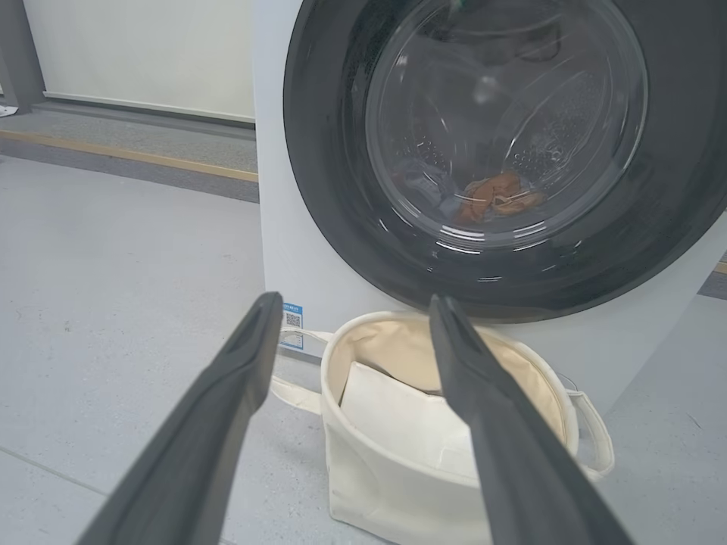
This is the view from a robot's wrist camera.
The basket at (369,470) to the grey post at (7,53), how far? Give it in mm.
2151 mm
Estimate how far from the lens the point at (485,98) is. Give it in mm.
438 mm
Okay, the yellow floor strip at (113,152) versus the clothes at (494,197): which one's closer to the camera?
The clothes
